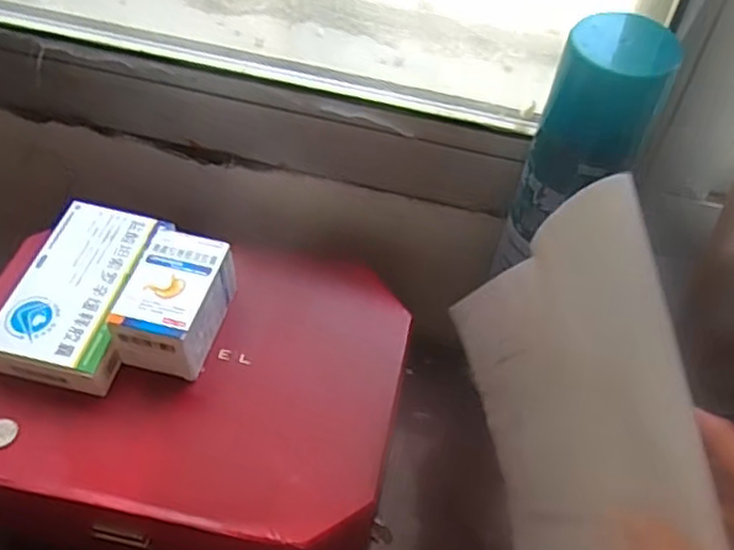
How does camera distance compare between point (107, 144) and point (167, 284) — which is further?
point (107, 144)

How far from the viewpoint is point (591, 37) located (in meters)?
0.366

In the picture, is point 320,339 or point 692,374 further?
point 692,374

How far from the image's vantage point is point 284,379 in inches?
18.55

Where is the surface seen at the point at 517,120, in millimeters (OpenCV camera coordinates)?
(103, -106, 471)

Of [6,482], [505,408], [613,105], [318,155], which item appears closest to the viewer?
[613,105]

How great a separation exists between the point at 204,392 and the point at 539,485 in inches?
8.99

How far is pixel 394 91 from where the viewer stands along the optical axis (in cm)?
48.7

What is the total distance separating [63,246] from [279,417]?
19.5 centimetres

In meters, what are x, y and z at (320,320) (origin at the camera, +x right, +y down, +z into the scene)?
(-0.034, 0.033, 0.501)

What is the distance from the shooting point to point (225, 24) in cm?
67.4

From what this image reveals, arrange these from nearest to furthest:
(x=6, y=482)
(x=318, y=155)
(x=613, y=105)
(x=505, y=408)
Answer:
(x=613, y=105) < (x=6, y=482) < (x=505, y=408) < (x=318, y=155)

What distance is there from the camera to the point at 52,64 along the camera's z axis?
0.522m

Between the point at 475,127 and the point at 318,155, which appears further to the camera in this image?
the point at 318,155

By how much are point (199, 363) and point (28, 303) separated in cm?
11.4

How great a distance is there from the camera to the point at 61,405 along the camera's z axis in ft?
1.467

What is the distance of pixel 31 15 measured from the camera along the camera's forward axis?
0.505 meters

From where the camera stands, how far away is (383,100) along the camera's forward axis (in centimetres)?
49.2

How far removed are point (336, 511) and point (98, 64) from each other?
363 mm

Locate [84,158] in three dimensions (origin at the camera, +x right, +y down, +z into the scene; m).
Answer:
(-0.240, -0.099, 0.595)

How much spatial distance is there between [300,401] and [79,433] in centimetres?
13.8

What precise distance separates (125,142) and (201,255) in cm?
17.7

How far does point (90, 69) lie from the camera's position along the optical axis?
0.523 meters
